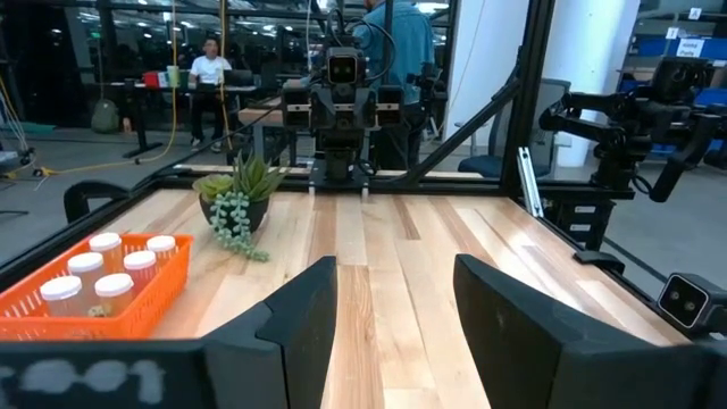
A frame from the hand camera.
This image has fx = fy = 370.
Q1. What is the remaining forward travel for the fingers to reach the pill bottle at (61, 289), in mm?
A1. 161

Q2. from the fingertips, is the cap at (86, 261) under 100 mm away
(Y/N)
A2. N.

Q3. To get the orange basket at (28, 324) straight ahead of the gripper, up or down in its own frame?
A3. down

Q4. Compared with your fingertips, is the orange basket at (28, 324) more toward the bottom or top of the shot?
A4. Bottom.

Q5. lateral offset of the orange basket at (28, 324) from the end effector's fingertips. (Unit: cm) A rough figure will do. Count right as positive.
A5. -27

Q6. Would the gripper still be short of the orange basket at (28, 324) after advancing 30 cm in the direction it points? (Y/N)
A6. N.

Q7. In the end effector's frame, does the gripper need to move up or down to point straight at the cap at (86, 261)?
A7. down

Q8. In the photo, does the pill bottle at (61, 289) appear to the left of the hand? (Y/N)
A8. Y.

